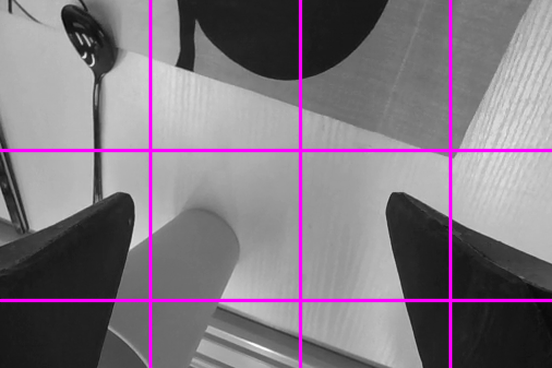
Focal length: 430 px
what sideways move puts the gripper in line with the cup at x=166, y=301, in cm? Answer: Left by 5.3 cm
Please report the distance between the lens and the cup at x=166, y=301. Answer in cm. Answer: 23.5 cm
